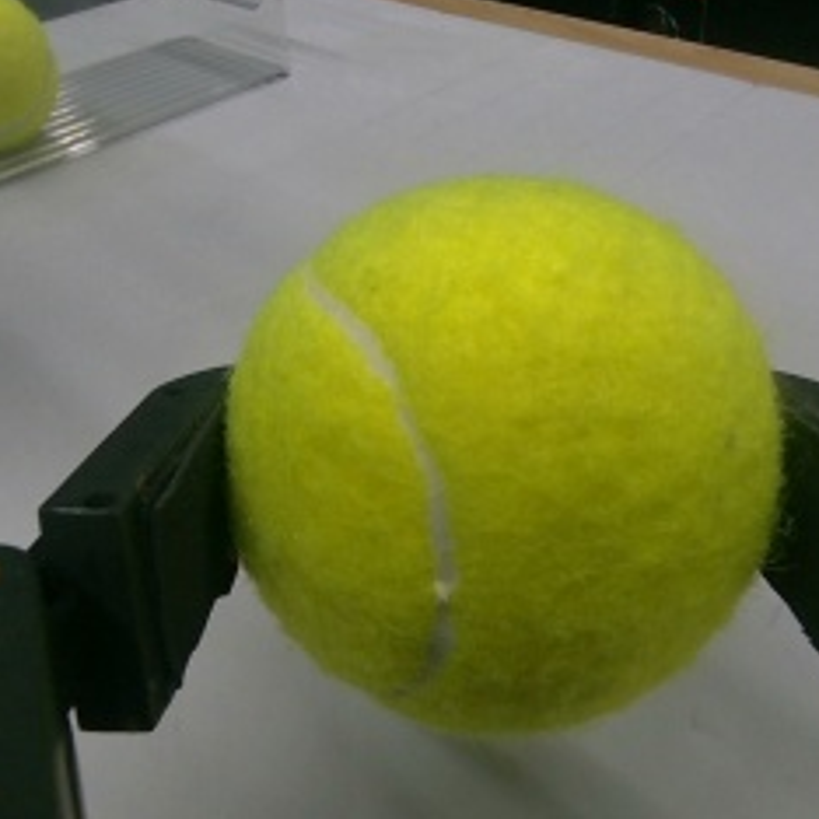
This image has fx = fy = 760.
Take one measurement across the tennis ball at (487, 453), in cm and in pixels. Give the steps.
Physical size ≈ 5.5 cm
Endpoints: (229, 453), (778, 453)
Size in the image = 778 - 229 = 549 px
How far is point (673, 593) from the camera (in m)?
0.067
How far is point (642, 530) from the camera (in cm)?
6.4
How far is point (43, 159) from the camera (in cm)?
31.2
